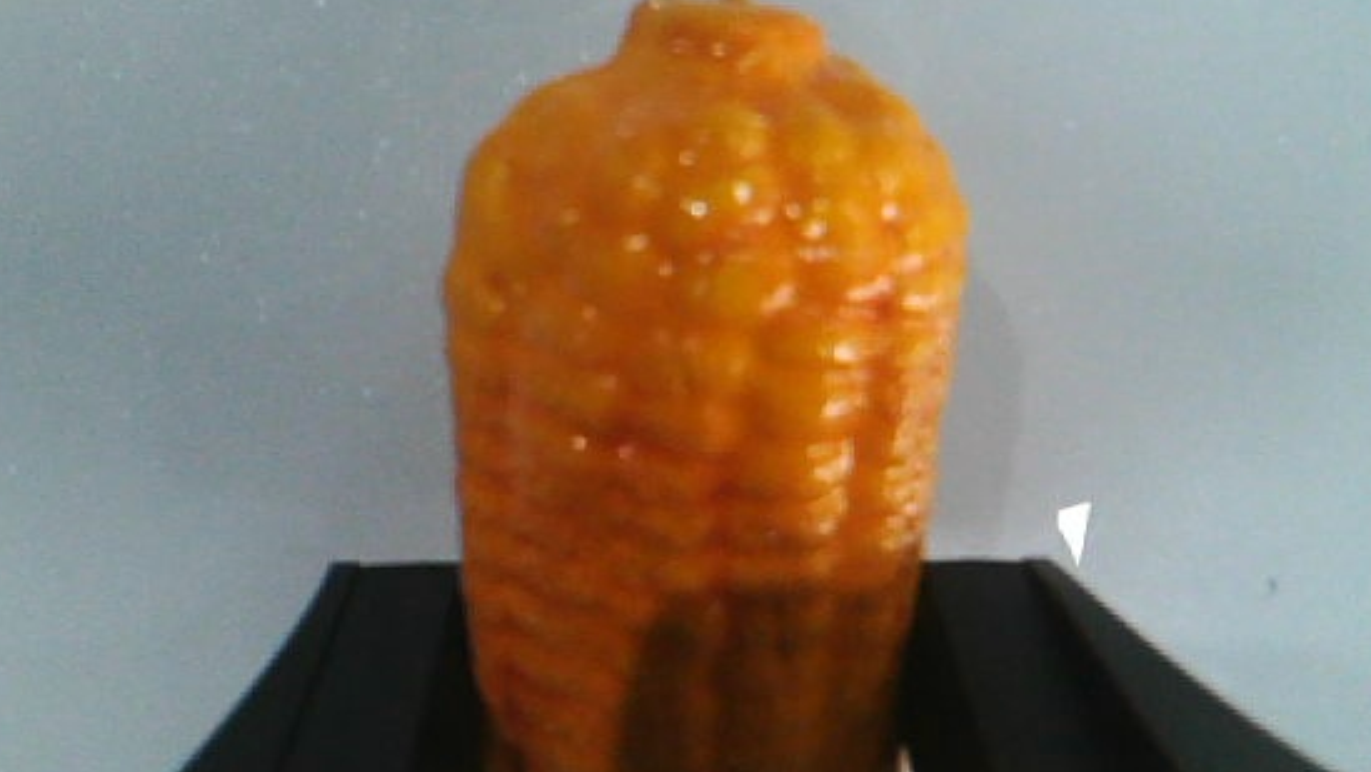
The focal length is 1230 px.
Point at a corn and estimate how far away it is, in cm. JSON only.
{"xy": [710, 256], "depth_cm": 8.7}
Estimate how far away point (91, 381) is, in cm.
14.2
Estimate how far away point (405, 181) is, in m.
0.135
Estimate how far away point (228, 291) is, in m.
0.139
